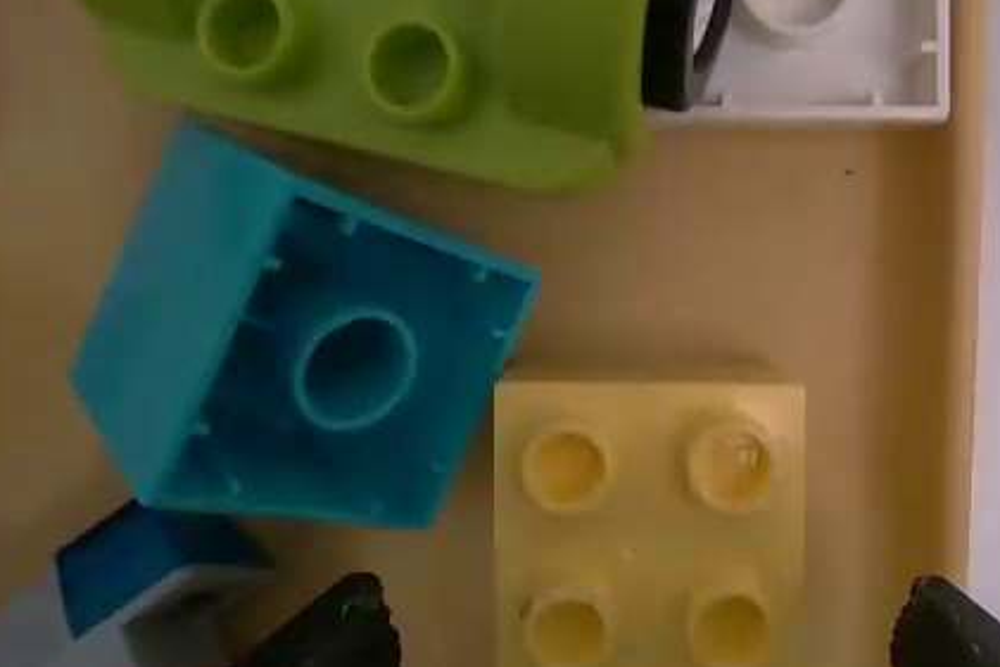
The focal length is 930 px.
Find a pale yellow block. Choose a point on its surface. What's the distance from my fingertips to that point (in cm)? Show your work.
Where the fingertips would meet: pixel (642, 627), depth ≈ 9.5 cm
Pale yellow block: pixel (652, 532), depth ≈ 9.6 cm
Forward = object depth − fingertip depth = 9.6 − 9.5 = 0.1 cm
Right of the fingertips ≈ 0.1 cm
Down from the fingertips ≈ -0.9 cm
Total distance = √(forward² + right² + down²) = √(0.1² + 0.1² + (-0.9)²) = 0.9 cm
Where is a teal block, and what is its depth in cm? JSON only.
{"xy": [186, 333], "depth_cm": 8.6}
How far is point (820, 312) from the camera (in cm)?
11.1
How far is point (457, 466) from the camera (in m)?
0.10
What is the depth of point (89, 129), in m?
0.11
